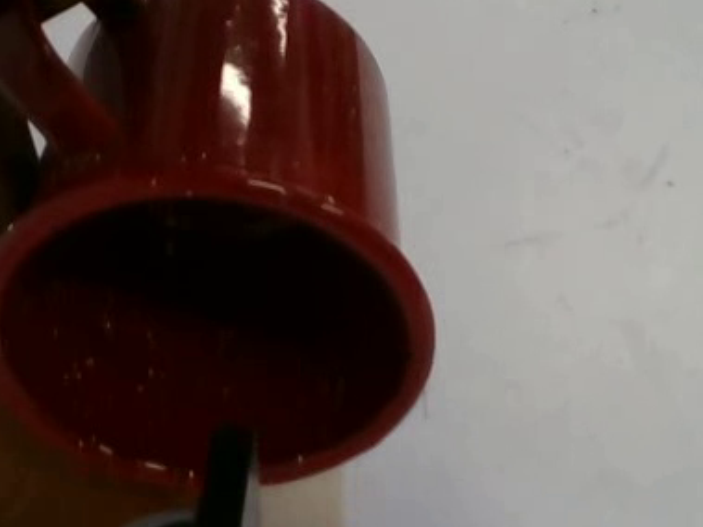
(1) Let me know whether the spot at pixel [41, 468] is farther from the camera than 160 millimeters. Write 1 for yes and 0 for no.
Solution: 1
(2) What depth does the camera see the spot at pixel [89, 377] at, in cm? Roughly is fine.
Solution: 28 centimeters.
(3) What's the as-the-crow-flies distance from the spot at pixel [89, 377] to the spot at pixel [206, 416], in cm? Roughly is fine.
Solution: 3 centimeters.
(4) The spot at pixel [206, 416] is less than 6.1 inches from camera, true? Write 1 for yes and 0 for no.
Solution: 0
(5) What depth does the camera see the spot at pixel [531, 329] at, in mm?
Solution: 353 millimeters.
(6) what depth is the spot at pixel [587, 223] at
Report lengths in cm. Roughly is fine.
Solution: 38 centimeters.
